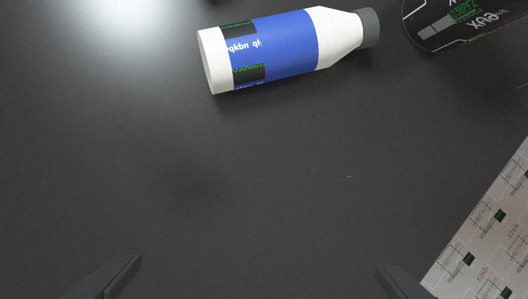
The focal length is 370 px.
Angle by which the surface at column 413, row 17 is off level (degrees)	90 deg
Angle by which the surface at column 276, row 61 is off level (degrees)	37 deg
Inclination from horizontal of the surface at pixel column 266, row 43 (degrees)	4 deg
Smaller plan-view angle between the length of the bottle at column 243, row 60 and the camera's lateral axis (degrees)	15 deg
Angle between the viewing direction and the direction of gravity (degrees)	10 deg
